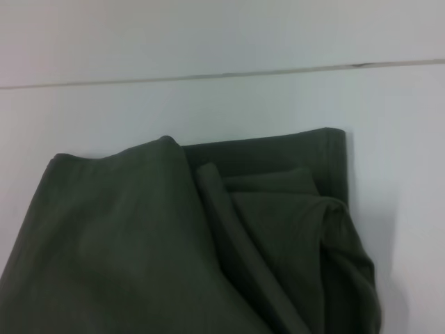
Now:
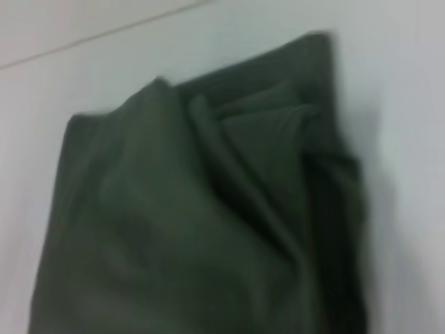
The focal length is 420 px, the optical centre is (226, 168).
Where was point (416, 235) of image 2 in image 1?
out of view
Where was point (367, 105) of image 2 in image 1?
[381, 207]
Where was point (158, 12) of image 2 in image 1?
[169, 74]
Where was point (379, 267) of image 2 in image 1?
out of view
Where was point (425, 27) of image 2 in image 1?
[443, 143]
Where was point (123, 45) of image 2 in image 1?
[125, 98]
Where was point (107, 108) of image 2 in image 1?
[95, 158]
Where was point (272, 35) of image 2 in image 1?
[286, 120]
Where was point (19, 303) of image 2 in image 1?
out of view
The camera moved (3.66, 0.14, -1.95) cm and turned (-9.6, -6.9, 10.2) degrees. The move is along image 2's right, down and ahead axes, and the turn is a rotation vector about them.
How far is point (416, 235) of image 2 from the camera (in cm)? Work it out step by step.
Match in image 1: out of view, so can't triangulate
Depth ≈ 23.2 cm
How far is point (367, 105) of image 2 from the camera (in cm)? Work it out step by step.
Match in image 1: (381, 207)
Lens distortion: small
Corrected for the turn = (381, 207) rotated by (9.6, 6.9, -10.2) degrees = (440, 102)
Disparity in x = 440 − 367 = 73 px
Pixels from centre = 440 − 226 = 214 px
Depth = (focal length × move right − pixels from centre × move ahead) ÷ disparity = (420 × 3.66 − 214 × (-1.95)) ÷ 73 = (1537.2 − (-417.3)) ÷ 73 = 1954.5 ÷ 73 = 26.8 cm
